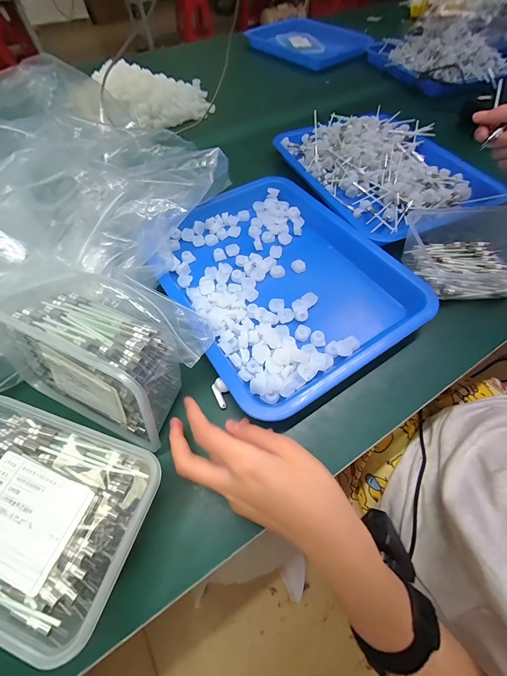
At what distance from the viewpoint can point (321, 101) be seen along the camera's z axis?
0.85 m

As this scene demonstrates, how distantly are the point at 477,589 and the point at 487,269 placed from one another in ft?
1.25

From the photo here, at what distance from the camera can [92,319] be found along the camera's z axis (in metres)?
0.24

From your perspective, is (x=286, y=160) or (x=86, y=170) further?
(x=286, y=160)

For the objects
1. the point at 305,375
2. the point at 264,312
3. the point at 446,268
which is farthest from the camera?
the point at 446,268

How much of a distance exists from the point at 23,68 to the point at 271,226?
364 millimetres

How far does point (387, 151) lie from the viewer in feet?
1.56

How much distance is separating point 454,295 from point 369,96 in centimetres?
72.5

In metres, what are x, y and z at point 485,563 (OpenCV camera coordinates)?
(0.217, 0.211, 0.261)

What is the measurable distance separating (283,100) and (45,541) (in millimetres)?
1217

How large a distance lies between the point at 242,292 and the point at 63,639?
31.3 cm

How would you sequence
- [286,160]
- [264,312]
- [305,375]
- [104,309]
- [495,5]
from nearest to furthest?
[104,309], [305,375], [264,312], [286,160], [495,5]

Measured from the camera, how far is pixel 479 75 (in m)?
0.70

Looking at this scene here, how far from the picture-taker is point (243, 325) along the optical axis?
32.2 cm

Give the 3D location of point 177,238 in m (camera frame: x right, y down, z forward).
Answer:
(-0.111, -0.145, 0.407)

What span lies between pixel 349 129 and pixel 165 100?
1.311ft

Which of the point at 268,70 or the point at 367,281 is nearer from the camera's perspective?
the point at 367,281

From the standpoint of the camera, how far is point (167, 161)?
352 millimetres

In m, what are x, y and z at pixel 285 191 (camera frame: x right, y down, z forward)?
(0.050, -0.233, 0.445)

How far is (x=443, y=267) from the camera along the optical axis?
372mm

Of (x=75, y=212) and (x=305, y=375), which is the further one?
(x=75, y=212)

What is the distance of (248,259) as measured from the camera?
1.237ft

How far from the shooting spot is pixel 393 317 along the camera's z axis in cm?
35.3
